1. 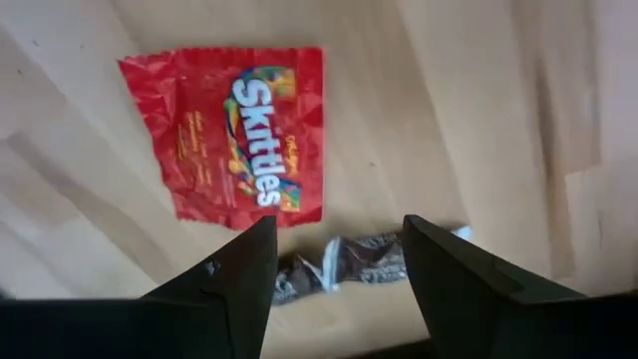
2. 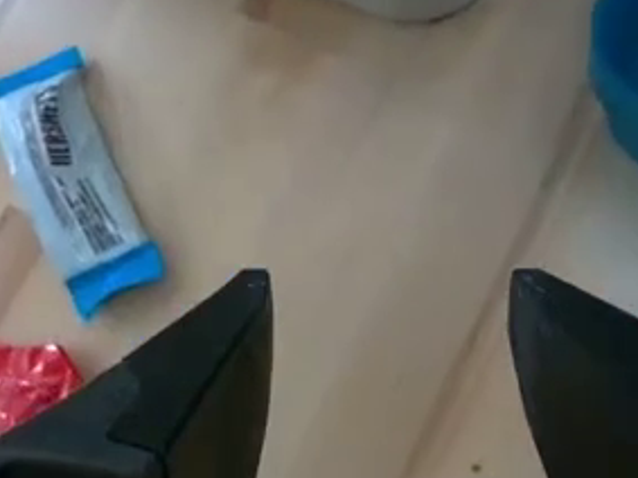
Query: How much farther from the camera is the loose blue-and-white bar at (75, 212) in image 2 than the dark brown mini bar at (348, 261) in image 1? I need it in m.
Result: 0.071
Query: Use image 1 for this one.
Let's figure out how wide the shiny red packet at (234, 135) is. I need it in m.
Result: 0.074
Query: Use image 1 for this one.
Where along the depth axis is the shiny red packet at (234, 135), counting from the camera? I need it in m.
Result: 0.132
